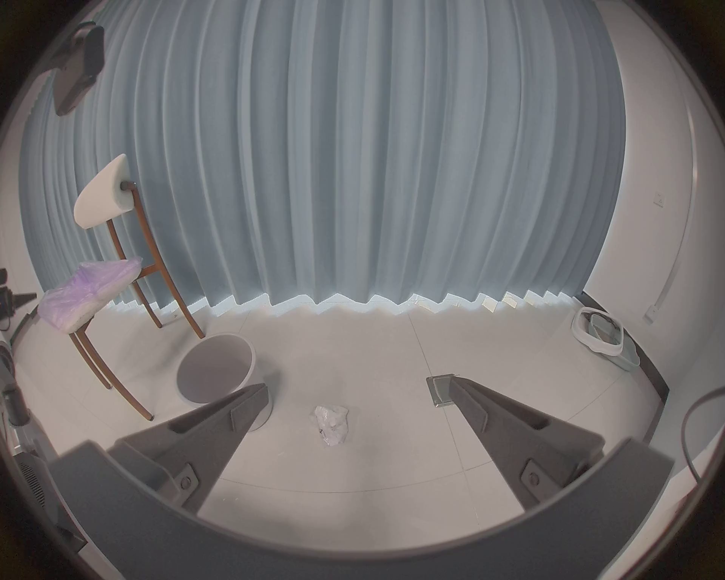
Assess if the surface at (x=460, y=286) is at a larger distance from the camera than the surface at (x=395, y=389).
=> yes
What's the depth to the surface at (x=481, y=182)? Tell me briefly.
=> It's about 640 mm away.
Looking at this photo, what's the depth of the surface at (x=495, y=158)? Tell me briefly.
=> Maybe 575 mm.
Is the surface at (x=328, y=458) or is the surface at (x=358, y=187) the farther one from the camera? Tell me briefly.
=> Farther: the surface at (x=358, y=187)
